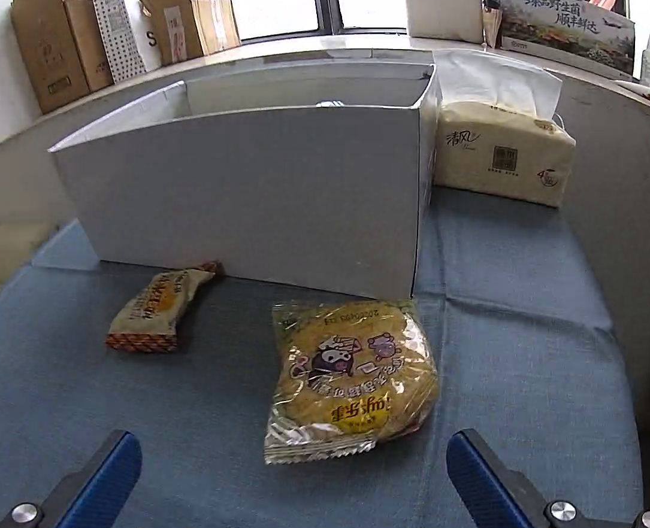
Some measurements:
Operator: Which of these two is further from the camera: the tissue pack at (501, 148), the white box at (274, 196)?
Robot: the tissue pack
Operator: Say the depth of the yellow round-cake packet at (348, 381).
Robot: 6.4 inches
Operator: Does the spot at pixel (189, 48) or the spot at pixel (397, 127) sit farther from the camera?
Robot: the spot at pixel (189, 48)
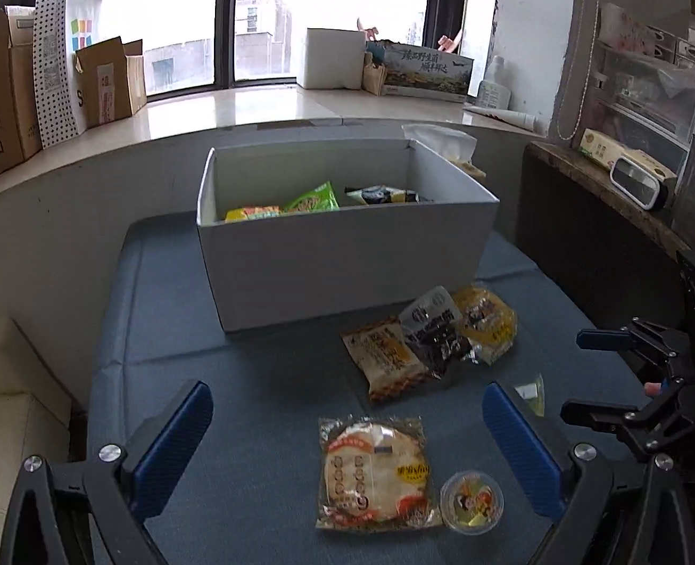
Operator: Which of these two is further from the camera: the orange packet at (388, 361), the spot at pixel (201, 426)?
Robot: the orange packet at (388, 361)
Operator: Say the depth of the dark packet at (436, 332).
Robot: 11.8 inches
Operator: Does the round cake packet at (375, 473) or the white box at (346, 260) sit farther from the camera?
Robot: the white box
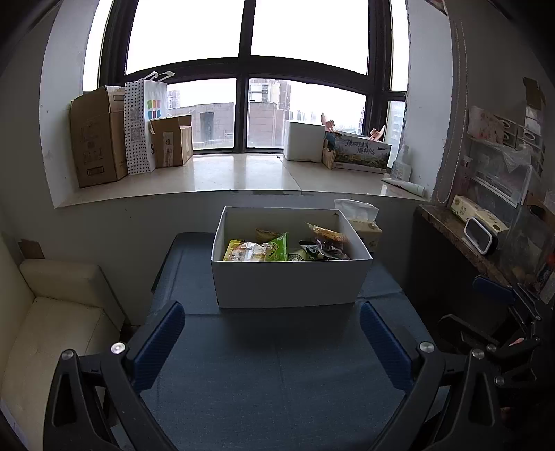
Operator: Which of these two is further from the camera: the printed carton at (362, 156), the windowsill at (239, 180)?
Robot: the printed carton
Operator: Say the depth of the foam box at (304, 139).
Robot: 33.8 inches
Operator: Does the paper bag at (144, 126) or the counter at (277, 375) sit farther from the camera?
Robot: the paper bag
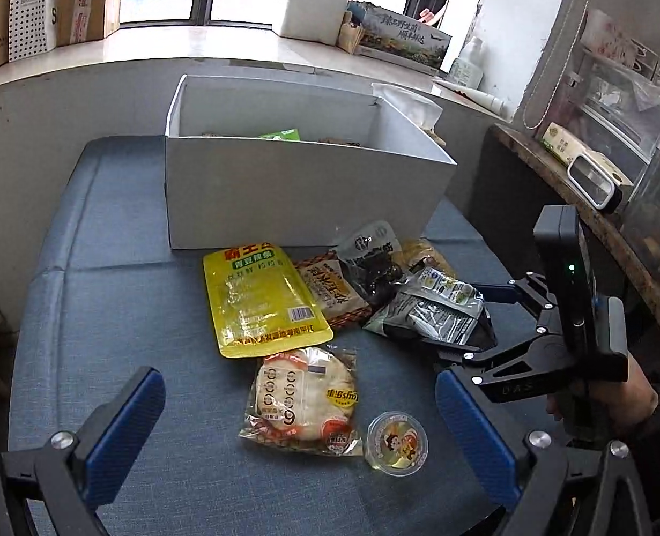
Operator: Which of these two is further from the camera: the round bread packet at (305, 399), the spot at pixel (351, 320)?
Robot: the spot at pixel (351, 320)
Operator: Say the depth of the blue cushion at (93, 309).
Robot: 8.8 inches
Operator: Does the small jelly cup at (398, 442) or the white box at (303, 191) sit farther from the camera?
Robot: the white box
